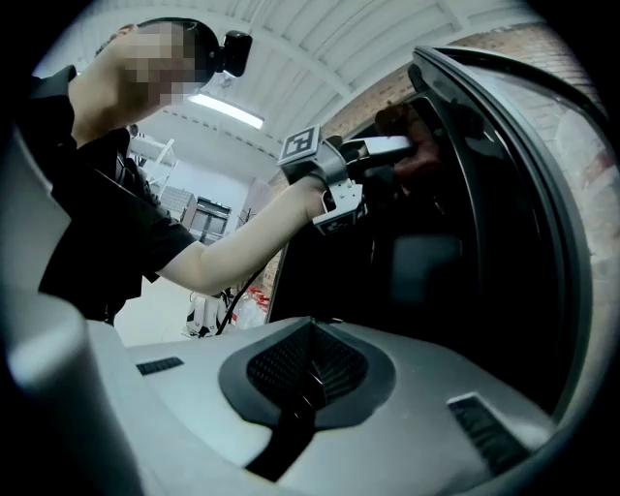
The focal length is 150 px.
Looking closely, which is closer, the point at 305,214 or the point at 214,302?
the point at 305,214

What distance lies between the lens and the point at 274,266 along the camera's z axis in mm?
1336

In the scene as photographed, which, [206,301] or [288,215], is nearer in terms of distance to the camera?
[288,215]

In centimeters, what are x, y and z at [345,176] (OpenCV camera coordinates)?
(4.1, -8.2, 16.2)

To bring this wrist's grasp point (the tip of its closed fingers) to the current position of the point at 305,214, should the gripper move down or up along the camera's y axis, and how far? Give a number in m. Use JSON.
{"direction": "up", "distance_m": 0.097}

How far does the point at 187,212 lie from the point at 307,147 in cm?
359.2

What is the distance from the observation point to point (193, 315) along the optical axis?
35.77 inches

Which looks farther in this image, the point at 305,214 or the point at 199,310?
the point at 199,310

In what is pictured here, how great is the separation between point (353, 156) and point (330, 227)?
0.316ft

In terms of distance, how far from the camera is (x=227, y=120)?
1.80 metres

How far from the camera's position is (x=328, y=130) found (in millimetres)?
1261

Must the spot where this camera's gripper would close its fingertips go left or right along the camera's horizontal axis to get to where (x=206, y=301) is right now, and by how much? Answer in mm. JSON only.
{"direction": "left", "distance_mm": 824}

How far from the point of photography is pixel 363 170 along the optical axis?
17.7cm

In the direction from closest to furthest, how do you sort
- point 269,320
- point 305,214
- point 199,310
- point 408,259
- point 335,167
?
point 335,167, point 305,214, point 269,320, point 408,259, point 199,310

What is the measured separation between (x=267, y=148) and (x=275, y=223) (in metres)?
3.00

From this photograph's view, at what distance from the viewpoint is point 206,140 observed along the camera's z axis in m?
2.01

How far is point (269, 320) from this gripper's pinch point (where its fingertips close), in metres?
0.24

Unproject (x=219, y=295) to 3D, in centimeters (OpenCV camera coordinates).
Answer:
(-75.7, 42.0, 105.8)

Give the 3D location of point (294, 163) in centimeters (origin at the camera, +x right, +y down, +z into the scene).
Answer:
(-2.2, -11.2, 18.3)

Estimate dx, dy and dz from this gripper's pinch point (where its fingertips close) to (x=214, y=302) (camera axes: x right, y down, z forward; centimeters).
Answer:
(-77.2, 41.2, 90.5)

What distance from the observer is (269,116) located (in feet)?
5.78

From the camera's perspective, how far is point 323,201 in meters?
0.18

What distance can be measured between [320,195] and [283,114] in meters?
2.43

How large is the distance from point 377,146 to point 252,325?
1.03 m

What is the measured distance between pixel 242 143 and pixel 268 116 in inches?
33.70

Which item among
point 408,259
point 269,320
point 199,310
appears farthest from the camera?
point 199,310

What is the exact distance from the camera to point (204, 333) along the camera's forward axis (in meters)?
0.89
